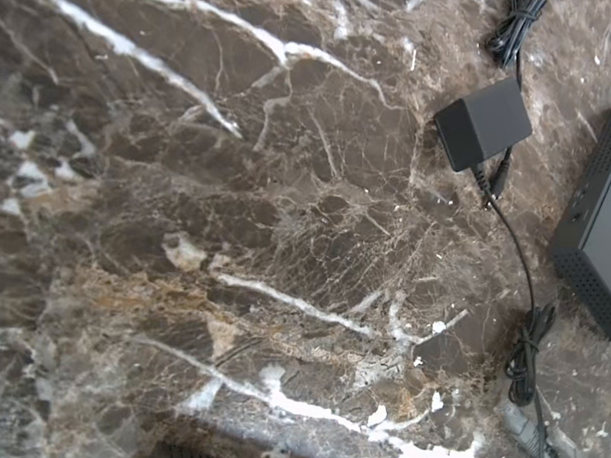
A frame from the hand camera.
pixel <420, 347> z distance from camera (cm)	21.1
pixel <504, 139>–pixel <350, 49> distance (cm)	9.8
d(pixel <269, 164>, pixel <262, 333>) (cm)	7.2
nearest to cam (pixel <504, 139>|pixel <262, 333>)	pixel <262, 333>
